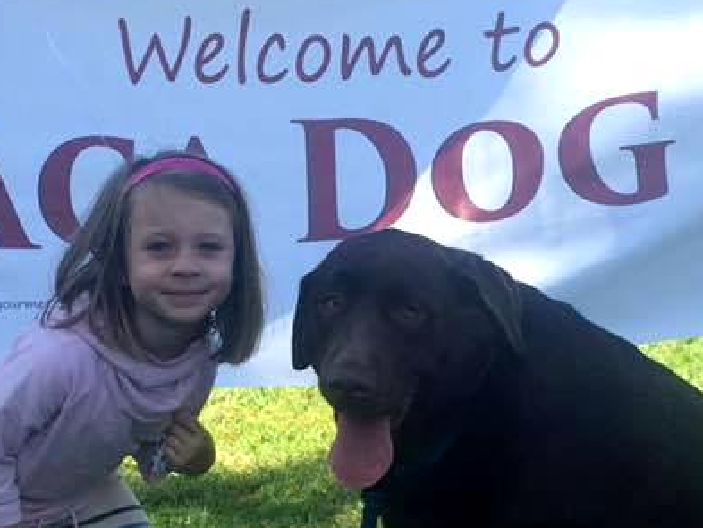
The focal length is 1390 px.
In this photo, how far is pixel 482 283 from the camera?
2613 millimetres

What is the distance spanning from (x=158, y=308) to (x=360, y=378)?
0.39 m

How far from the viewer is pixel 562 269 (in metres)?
3.80

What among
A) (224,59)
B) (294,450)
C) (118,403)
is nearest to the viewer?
(118,403)

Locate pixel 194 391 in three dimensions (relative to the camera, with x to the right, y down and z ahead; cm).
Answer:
(-31, 25, 268)

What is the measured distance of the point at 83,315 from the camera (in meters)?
2.55

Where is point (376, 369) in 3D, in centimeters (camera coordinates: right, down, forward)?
(4, 19, 251)

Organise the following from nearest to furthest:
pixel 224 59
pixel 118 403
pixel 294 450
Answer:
pixel 118 403
pixel 224 59
pixel 294 450

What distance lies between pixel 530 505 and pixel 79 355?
2.91 ft

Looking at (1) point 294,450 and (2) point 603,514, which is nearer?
(2) point 603,514

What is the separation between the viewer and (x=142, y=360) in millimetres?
2579

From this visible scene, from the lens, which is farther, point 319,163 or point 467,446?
point 319,163

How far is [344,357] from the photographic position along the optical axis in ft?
8.27

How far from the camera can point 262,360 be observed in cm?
364

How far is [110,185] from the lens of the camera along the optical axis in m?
2.62

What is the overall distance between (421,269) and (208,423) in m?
3.58

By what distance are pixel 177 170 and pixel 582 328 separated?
87cm

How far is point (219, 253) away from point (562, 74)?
1508 mm

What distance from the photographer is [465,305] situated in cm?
264

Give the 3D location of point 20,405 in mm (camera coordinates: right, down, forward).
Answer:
(-586, 249, 2417)

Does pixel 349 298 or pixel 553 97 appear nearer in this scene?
pixel 349 298

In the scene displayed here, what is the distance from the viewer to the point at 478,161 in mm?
3734

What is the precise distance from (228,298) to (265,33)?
45.2 inches
